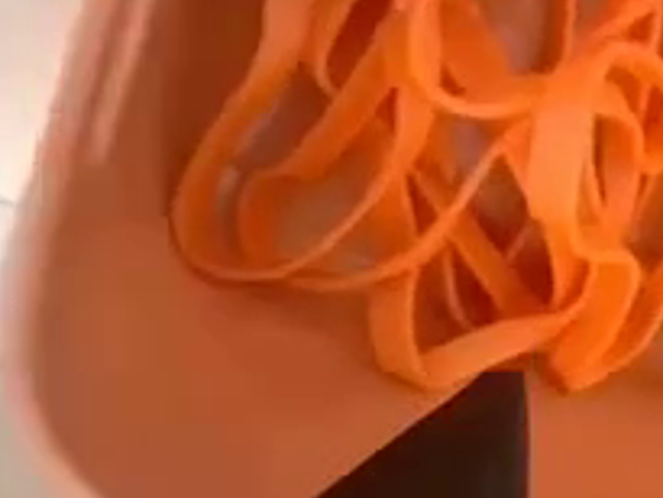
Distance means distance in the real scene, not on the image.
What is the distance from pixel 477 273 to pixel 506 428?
0.242 ft

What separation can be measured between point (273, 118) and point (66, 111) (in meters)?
0.06

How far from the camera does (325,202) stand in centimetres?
15.2

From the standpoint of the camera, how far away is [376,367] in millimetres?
157

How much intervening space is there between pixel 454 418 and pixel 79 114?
0.04m

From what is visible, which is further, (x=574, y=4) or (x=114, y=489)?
(x=574, y=4)

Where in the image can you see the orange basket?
(325,454)

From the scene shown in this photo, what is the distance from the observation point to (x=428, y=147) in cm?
14.2

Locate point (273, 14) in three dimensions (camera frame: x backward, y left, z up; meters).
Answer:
(-0.142, 0.007, 0.030)

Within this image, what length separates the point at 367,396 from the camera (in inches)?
6.08

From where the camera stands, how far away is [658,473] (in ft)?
0.52

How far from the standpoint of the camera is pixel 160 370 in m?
0.14

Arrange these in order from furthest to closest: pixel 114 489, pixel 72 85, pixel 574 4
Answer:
1. pixel 574 4
2. pixel 114 489
3. pixel 72 85

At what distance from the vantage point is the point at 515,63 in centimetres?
15.1

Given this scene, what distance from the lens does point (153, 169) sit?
0.16m

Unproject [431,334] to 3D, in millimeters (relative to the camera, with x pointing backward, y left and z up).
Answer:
(-161, -16, -13)
